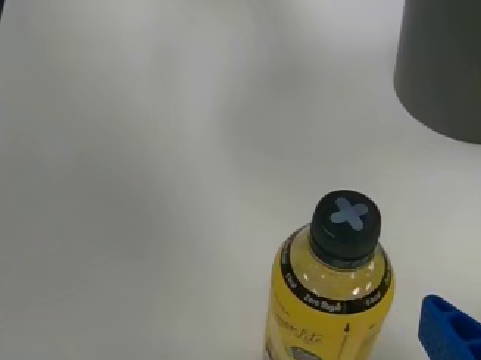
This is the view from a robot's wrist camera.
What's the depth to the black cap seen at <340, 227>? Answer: ~10.1 in
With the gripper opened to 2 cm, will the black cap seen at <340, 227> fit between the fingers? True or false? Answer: false
